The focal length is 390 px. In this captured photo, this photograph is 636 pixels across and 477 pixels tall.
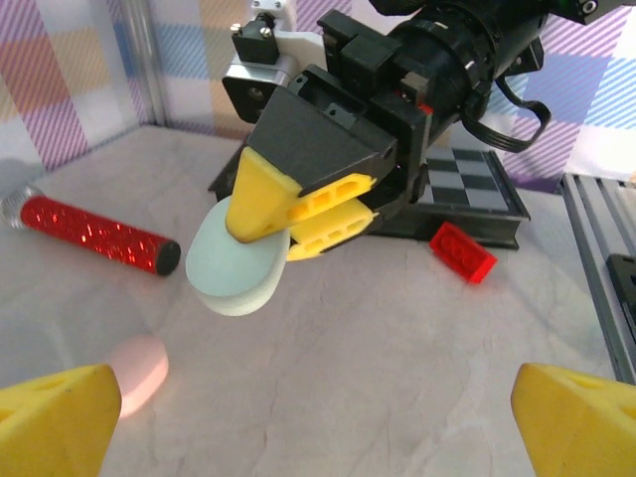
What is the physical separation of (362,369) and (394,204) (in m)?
0.158

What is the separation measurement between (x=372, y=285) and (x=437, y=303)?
64 millimetres

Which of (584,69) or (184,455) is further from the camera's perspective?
(584,69)

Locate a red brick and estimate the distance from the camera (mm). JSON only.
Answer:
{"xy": [462, 252], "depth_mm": 396}

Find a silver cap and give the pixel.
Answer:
(14, 208)

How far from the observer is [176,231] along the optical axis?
0.455 meters

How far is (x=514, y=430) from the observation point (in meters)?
0.268

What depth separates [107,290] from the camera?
1.230 ft

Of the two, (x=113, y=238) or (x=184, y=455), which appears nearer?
(x=184, y=455)

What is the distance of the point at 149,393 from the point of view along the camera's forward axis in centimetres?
27.7

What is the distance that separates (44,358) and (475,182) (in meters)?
0.476

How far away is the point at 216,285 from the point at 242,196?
4.0 cm

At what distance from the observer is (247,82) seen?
0.726 ft

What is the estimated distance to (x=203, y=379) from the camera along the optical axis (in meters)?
0.299

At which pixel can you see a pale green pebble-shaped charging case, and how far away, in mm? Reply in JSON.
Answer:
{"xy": [234, 270], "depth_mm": 165}

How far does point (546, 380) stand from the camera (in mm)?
84

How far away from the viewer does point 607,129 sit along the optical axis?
1.776ft

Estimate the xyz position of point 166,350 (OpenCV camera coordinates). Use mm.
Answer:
(-120, 91, 319)

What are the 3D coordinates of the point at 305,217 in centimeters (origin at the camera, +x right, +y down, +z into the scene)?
(-0.3, -1.0, 17.4)

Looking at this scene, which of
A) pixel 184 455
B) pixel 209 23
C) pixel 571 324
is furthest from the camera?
pixel 209 23
